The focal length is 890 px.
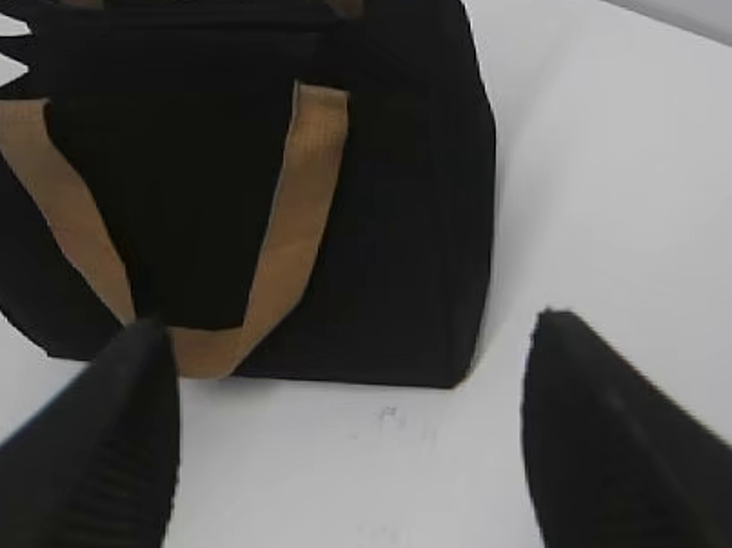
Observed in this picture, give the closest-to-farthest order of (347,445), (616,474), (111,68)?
(616,474) → (111,68) → (347,445)

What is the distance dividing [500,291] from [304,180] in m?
0.178

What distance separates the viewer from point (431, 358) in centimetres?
45.5

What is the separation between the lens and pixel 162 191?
38.5cm

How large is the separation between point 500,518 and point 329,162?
0.672 feet

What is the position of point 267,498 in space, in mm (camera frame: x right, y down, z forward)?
(-51, 115, 471)

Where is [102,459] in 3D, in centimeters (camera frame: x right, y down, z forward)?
(-2.6, 1.8, 8.9)

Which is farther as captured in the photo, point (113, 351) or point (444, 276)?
point (444, 276)

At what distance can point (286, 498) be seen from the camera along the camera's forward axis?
470 mm

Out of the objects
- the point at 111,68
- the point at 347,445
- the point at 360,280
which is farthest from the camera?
the point at 347,445

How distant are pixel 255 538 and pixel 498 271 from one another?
0.194m

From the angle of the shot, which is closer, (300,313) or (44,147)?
(44,147)

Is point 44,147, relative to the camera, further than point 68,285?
No

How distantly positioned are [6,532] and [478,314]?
41.7 cm

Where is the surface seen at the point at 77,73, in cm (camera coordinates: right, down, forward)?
(-11.9, -8.3, 36.2)

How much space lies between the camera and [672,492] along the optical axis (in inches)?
3.16

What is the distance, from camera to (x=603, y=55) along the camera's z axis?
0.568 meters

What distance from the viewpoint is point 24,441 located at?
0.088m

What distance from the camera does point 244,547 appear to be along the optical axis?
46.2 cm

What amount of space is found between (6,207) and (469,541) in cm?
27.0

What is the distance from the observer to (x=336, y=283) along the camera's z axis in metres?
0.414

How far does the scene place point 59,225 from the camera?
1.314ft

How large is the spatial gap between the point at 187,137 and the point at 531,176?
0.800ft
